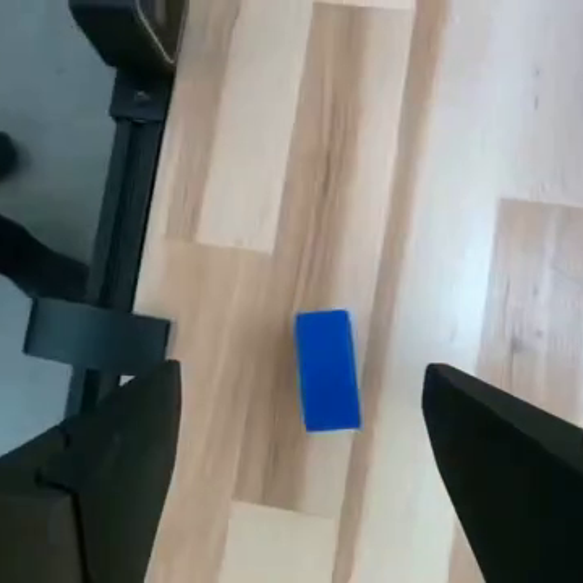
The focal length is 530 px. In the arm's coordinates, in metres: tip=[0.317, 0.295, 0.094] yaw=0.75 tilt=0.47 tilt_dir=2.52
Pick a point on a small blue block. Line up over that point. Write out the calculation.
Small blue block: pixel (327, 371)
Where the gripper would land: (306, 374)
Offset right in the picture ≈ 0.006 m
Offset up in the picture ≈ 0.001 m
Picture right, in the arm's axes = (cos(yaw), sin(yaw)) = (cos(0.75), sin(0.75)) = (0.732, 0.682)
Picture up, in the arm's axes = (-sin(yaw), cos(yaw)) = (-0.682, 0.732)
Move = offset right · picture right + offset up · picture up = 0.006 · (0.732, 0.682) + 0.001 · (-0.682, 0.732) = (0.004, 0.005) m
Target = tip + move = (0.317, 0.295) + (0.004, 0.005) = (0.321, 0.300) m
Distance to move = √(0.004² + 0.005²) = 0.006 m
Lined up before moving (within 0.02 m)? 0.006 < 0.02, so yes
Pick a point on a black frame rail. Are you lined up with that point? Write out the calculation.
Black frame rail: pixel (125, 243)
Where the gripper would land: (306, 374)
Offset right in the picture ≈ -0.076 m
Offset up in the picture ≈ 0.052 m
Picture right, in the arm's axes = (cos(yaw), sin(yaw)) = (cos(0.75), sin(0.75)) = (0.732, 0.682)
Picture up, in the arm's axes = (-sin(yaw), cos(yaw)) = (-0.682, 0.732)
Move = offset right · picture right + offset up · picture up = -0.076 · (0.732, 0.682) + 0.052 · (-0.682, 0.732) = (-0.091, -0.014) m
Target = tip + move = (0.317, 0.295) + (-0.091, -0.014) = (0.226, 0.281) m
Distance to move = √((-0.091)² + (-0.014)²) = 0.092 m
Lined up (within 0.02 m)? 0.092 ≥ 0.02, so no
